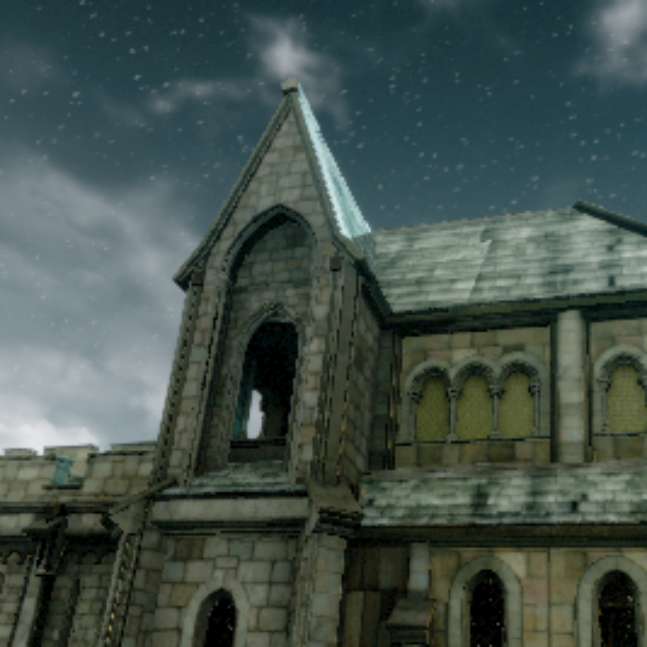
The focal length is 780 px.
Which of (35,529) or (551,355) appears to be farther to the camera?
(35,529)

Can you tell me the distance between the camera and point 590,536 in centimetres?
1295

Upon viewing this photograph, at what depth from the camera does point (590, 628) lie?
12249mm

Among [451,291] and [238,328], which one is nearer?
[238,328]

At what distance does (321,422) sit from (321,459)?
77cm

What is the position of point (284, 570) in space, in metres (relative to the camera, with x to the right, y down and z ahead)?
(-0.69, 4.58, 13.95)

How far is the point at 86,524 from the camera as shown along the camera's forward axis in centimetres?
1849

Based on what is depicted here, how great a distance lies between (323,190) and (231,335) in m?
3.82

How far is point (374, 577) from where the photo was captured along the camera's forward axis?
1416 centimetres

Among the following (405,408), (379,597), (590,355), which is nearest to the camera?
(379,597)

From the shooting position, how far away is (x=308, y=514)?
13957 millimetres

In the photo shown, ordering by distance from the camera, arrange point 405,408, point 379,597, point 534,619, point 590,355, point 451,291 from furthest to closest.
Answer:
1. point 451,291
2. point 405,408
3. point 590,355
4. point 379,597
5. point 534,619

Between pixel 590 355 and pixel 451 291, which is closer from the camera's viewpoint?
pixel 590 355

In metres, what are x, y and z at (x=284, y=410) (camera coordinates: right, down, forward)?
(-1.03, 2.58, 22.35)

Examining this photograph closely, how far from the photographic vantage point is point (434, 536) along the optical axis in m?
14.0

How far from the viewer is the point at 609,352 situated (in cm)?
1623

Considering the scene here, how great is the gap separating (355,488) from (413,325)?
4478 millimetres

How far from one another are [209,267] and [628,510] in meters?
10.5

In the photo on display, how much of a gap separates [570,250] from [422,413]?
15.1m

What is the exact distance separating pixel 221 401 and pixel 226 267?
3142 millimetres

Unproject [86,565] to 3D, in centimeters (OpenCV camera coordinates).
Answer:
(-545, 570, 1817)

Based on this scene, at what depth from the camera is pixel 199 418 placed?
16.4 meters

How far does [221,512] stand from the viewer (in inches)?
580
